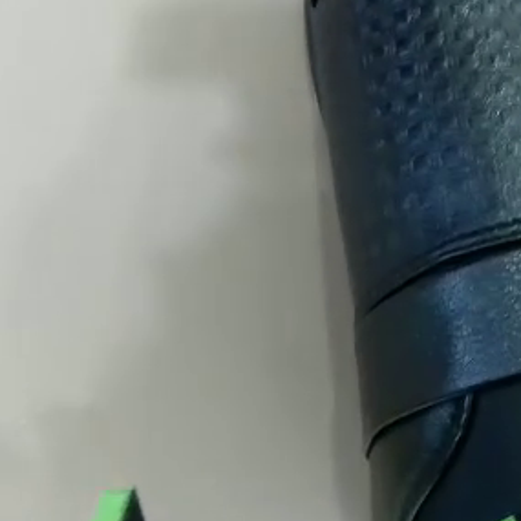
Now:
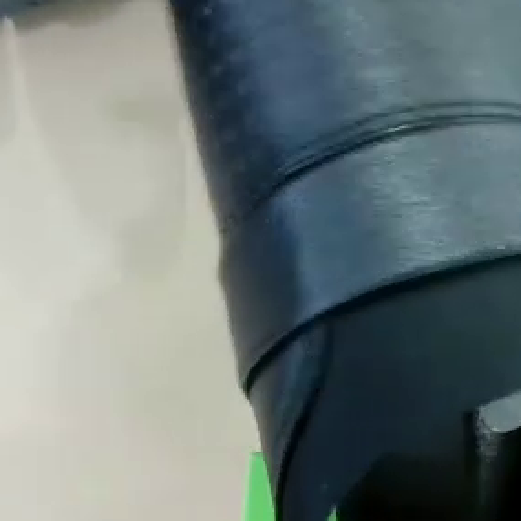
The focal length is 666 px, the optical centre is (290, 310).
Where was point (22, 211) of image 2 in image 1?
out of view
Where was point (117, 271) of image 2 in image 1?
out of view
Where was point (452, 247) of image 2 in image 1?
moved
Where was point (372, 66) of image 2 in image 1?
moved
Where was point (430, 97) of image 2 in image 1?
moved
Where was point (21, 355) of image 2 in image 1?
out of view
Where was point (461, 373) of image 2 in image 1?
on the gripper
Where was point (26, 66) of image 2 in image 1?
out of view
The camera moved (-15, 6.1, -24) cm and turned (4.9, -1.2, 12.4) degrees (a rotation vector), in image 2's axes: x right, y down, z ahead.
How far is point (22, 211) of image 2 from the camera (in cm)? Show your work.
In image 1: out of view, so can't triangulate
Depth ≈ 37.9 cm
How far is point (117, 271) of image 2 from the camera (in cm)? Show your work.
In image 1: out of view, so can't triangulate
Depth ≈ 39.5 cm
